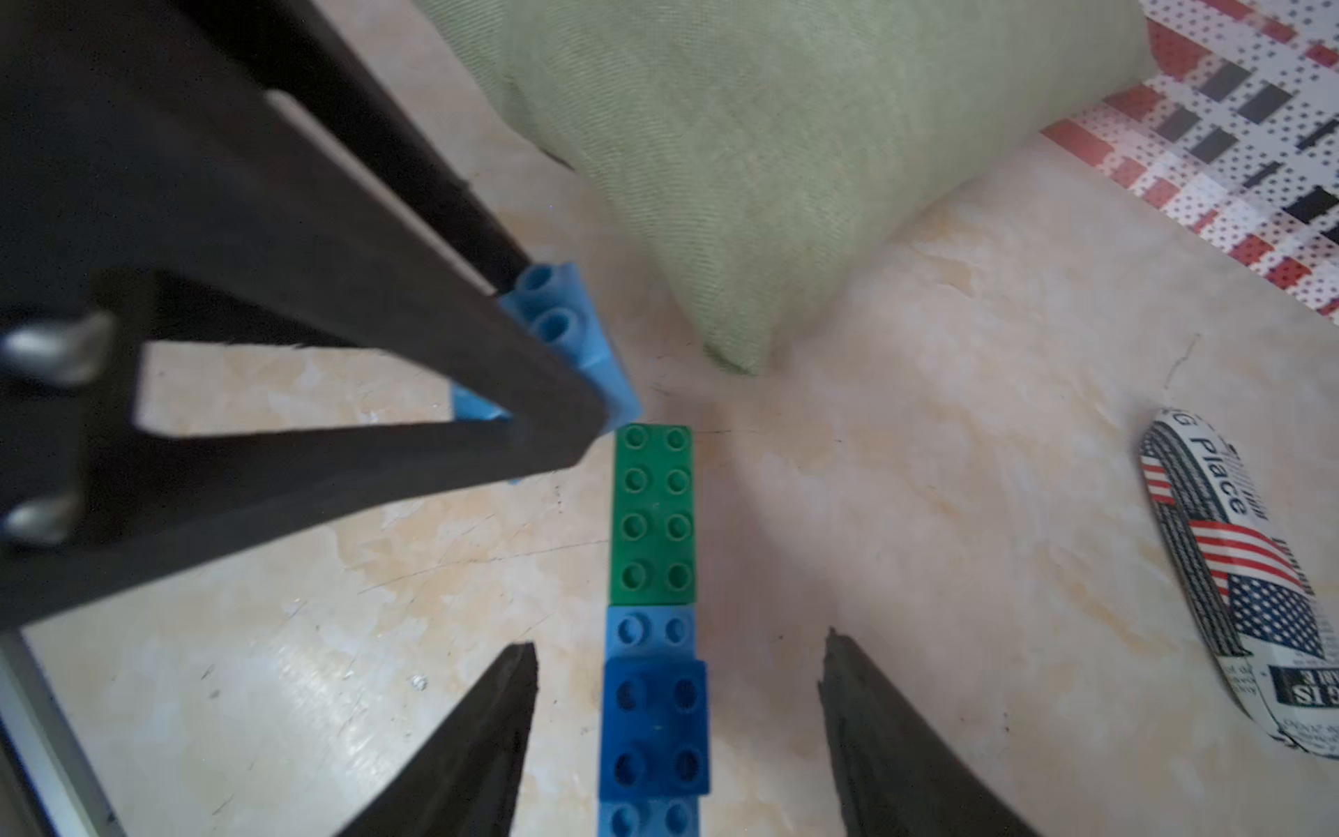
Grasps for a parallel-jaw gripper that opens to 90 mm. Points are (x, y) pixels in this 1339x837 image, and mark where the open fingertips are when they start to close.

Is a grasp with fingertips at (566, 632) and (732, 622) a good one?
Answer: Yes

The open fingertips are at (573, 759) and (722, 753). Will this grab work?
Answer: No

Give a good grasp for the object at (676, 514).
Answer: [[561, 595], [734, 575]]

